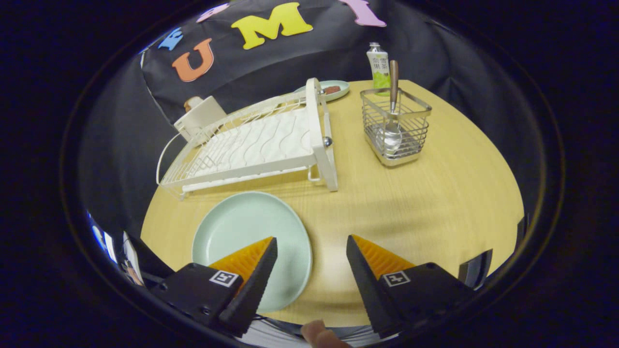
Depth reading at the spot at column 346, row 65, in inches? 20.2 in
How do the spot at column 357, row 158 and the spot at column 338, row 265 compare, which is closer to the camera? the spot at column 338, row 265
Depth ordering question: the spot at column 208, row 129 in front of the spot at column 423, row 223 relative to the camera? Yes or no? no
Estimate the distance between the camera and the spot at column 431, row 215. [inches] 5.8 in
Could you tell me how far apart the spot at column 338, row 265 and the spot at column 208, row 129 really are, in inches? 19.8 in
Give the depth of the spot at column 294, row 183 relative to the camera. [inches] 9.3 in
